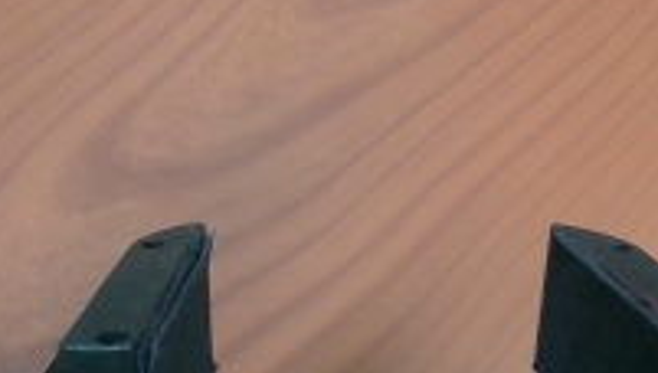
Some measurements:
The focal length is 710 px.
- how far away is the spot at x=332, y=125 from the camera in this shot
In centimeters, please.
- Estimated at 16.9 cm.
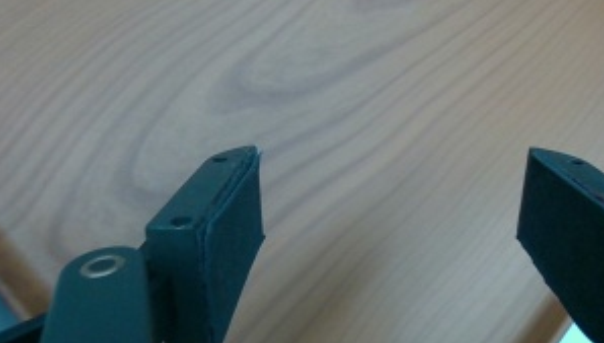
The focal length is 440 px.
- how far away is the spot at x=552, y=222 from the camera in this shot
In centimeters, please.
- Estimated at 8.5 cm.
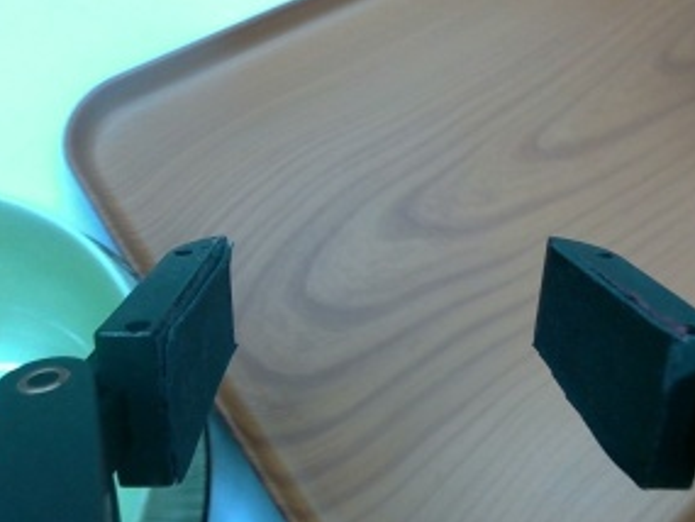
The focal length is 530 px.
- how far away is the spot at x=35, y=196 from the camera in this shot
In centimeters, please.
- Estimated at 20.4 cm.
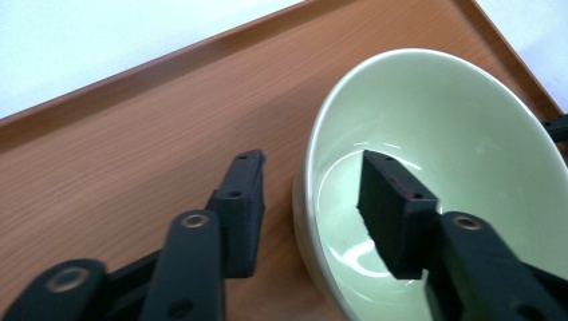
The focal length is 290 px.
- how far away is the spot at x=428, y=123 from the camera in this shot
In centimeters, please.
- Estimated at 15.1 cm.
